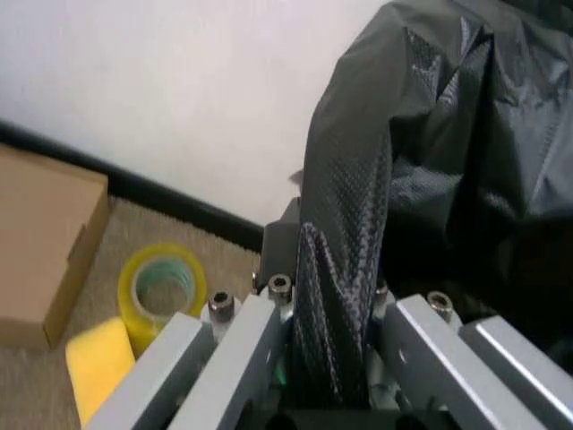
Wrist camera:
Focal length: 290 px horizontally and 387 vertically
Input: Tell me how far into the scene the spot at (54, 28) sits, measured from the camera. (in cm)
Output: The depth is 36.4 cm.
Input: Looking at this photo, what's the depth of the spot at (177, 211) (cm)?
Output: It's roughly 52.2 cm from the lens.
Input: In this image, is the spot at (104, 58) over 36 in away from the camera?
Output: Nope
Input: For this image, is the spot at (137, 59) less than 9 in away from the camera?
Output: Nope
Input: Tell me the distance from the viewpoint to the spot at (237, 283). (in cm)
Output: I'd estimate 51.5 cm.
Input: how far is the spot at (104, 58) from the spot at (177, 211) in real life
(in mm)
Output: Best guess: 211 mm.
